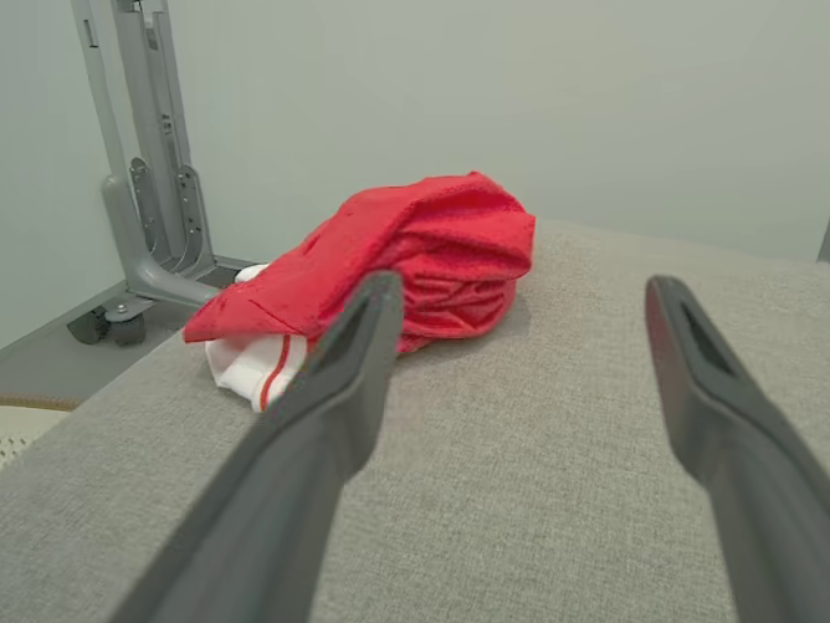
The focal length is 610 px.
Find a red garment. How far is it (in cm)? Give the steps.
Pixel: (445, 230)
Edge pixels: (204, 306), (531, 243)
Size in the image = sqrt((531 - 204)^2 + (306 - 243)^2) = 333 px
True size ≈ 17.8 cm
Distance = focal length * true size / size in the image = 610 * 17.8 / 333 = 32.6 cm
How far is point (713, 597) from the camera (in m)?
0.224
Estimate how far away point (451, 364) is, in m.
0.338
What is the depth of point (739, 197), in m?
0.782
